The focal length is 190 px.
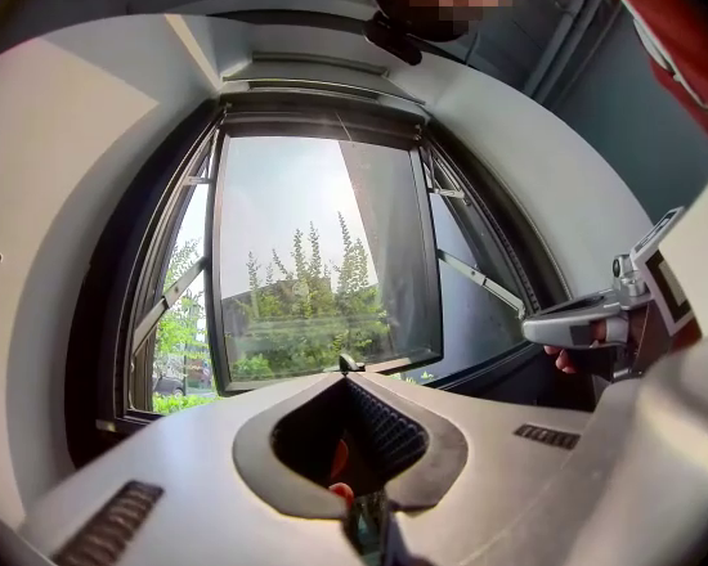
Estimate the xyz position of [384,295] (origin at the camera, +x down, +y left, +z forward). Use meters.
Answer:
(0.039, -0.096, 0.612)

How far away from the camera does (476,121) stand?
1.362 feet

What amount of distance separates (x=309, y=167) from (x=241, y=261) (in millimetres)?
349

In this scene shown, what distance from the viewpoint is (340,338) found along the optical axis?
563mm

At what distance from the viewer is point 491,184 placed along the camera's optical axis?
411mm

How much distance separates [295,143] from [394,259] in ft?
1.63

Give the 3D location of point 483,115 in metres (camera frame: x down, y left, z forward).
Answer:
(-0.476, -0.373, 0.387)

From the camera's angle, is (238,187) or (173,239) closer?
(173,239)

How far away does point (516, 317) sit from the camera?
14.78 inches

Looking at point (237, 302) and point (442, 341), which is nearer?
point (237, 302)

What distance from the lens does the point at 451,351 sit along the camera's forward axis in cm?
61.7

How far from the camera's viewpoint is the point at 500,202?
0.39 metres

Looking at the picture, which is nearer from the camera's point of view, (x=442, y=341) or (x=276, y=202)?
(x=276, y=202)

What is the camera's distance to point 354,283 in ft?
1.90

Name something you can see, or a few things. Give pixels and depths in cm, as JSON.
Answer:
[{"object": "dark rail", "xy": [326, 103], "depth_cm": 46.0}]

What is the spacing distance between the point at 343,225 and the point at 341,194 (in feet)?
0.33

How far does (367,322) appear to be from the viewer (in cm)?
59.2

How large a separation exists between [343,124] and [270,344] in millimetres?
711
